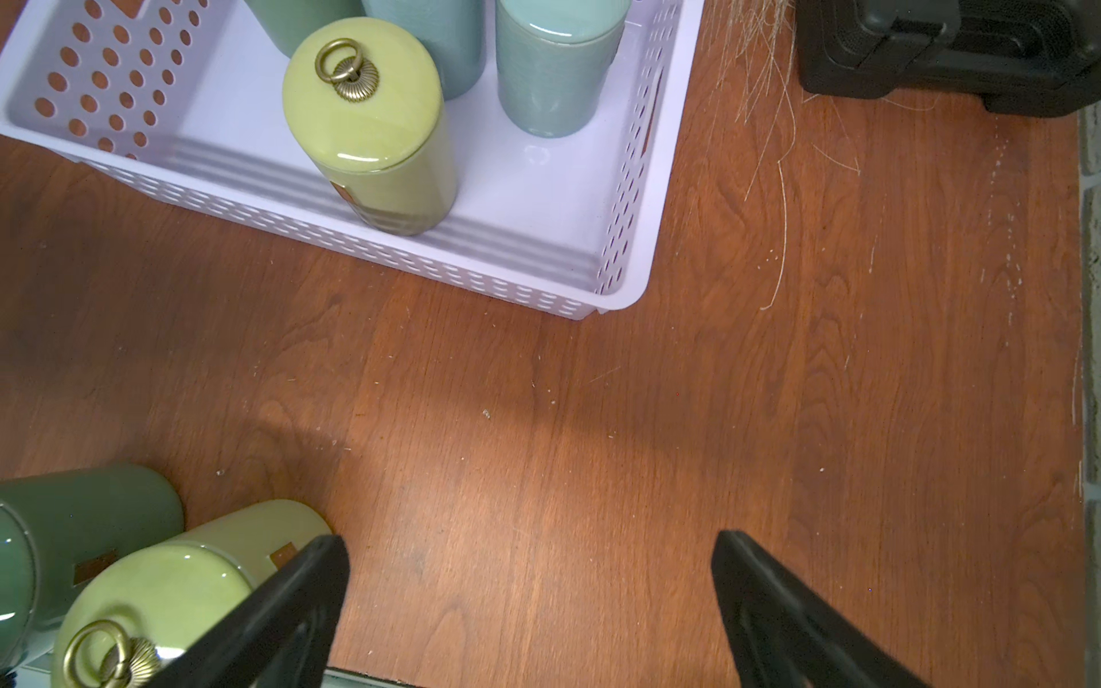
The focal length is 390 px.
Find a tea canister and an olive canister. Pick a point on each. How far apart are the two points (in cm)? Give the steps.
Tea canister: pixel (556, 39), depth ≈ 21.1 cm
Olive canister: pixel (364, 113), depth ≈ 18.5 cm
Offset across the image ≈ 10.7 cm
Depth offset = 21.1 - 18.5 = 2.6 cm
Straight-line distance = √(offset across the image² + depth offset²) = √(10.7² + 2.6²) = 11.0 cm
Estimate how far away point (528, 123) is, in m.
0.279
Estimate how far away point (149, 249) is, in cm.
26.0
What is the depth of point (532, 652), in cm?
24.1
